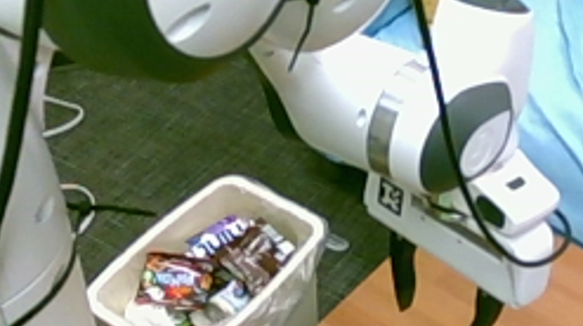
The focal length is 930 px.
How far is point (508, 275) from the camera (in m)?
0.801
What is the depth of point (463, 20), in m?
0.694
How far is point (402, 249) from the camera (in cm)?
90.9
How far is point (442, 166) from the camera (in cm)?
66.9
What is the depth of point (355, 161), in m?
0.710
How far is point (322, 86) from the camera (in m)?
0.692
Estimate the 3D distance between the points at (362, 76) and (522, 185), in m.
0.181
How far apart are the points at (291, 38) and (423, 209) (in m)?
0.375
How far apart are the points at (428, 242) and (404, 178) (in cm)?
18.6
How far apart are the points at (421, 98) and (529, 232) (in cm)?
18.1
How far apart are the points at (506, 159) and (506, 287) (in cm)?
11.3
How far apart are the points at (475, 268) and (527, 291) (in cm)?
5.6
